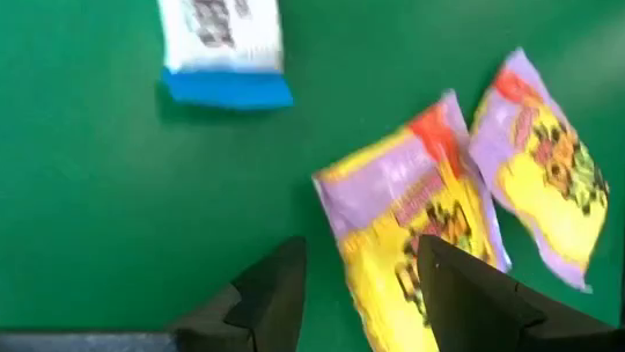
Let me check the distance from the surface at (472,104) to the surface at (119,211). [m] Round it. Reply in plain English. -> The estimated distance from the surface at (119,211) to the surface at (472,104) is 0.13 m.
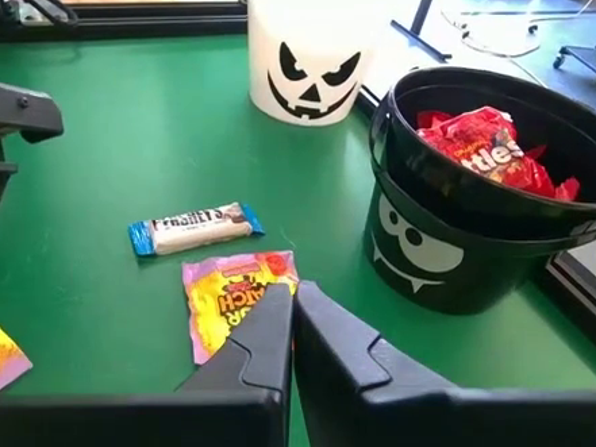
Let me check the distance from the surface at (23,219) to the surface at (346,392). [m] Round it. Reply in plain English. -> The estimated distance from the surface at (346,392) to the surface at (23,219) is 0.30 m.
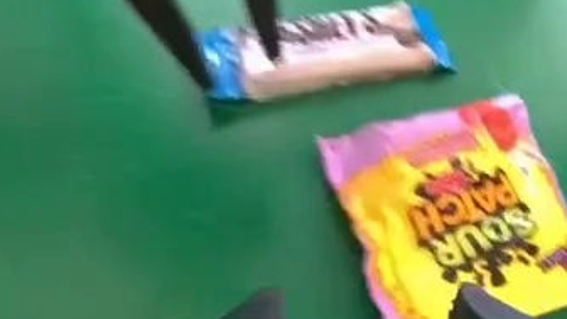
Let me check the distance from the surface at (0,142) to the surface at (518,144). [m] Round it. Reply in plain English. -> The estimated distance from the surface at (518,144) to the surface at (0,142) is 0.17 m.
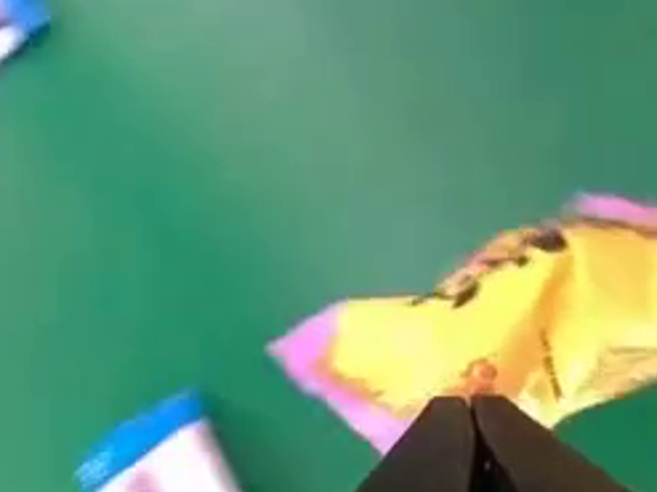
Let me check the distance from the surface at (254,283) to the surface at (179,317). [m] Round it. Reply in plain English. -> The estimated distance from the surface at (179,317) to the surface at (254,283) is 0.02 m.
